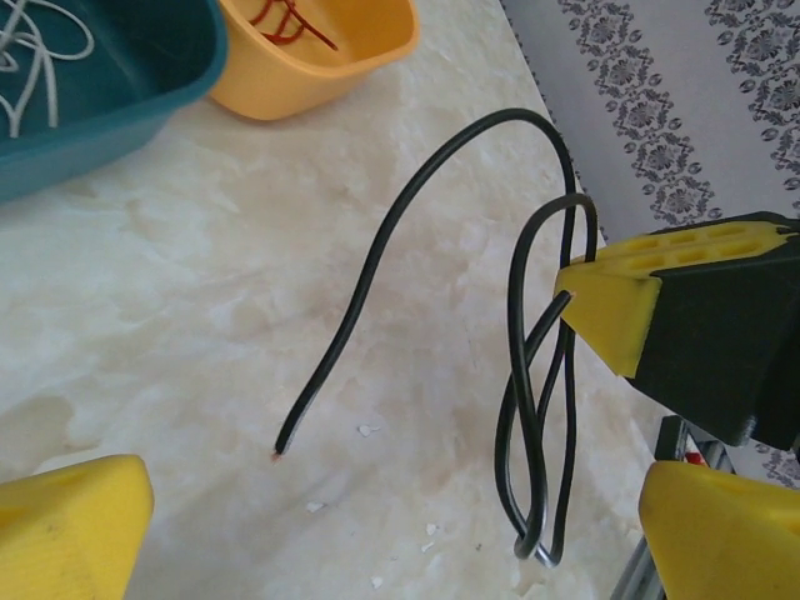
To slide the yellow bin located at <270, 81> away from the centre of the photo, which side of it should I push, right or left?
=> right
Which way should the gripper drift, right or left, to bump into the yellow bin located at <270, 81>?
=> left
